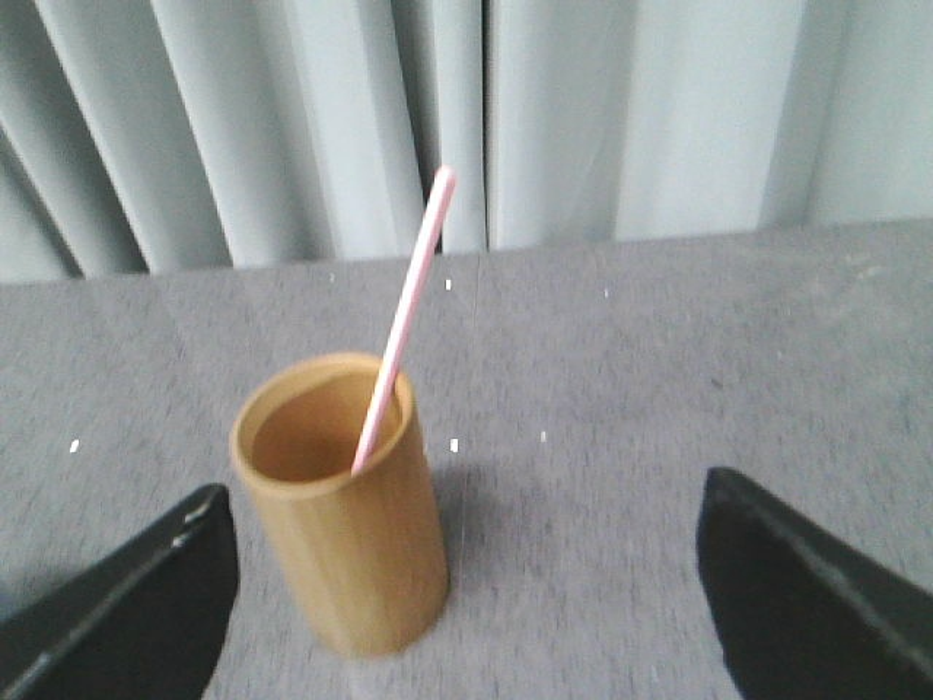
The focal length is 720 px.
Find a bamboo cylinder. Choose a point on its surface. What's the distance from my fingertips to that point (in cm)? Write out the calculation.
Where the fingertips would meet: pixel (480, 530), depth ~ 11.7 cm
Bamboo cylinder: pixel (357, 543), depth ~ 30.1 cm
Forward = object depth - fingertip depth = 30.1 - 11.7 = 18.4 cm
Right of the fingertips ~ -4.6 cm
Down from the fingertips ~ 5.6 cm
Distance = sqrt(forward**2 + right**2 + down**2) = sqrt(18.4**2 + (-4.6)**2 + 5.6**2) = 19.8 cm
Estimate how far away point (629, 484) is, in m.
0.429
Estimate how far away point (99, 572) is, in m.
0.086
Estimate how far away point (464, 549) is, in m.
0.405
